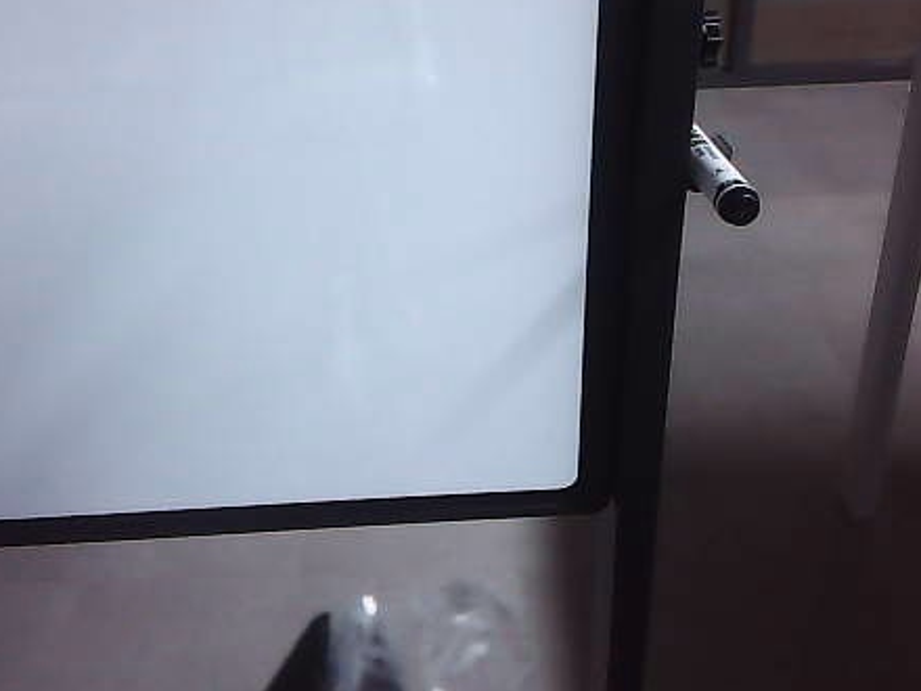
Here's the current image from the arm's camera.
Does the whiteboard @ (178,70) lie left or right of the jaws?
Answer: Left.
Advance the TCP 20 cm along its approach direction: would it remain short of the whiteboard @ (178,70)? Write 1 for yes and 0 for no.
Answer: 1
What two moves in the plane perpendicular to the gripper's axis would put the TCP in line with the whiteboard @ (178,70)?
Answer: Left: 9.7 cm; down: 5.0 cm.
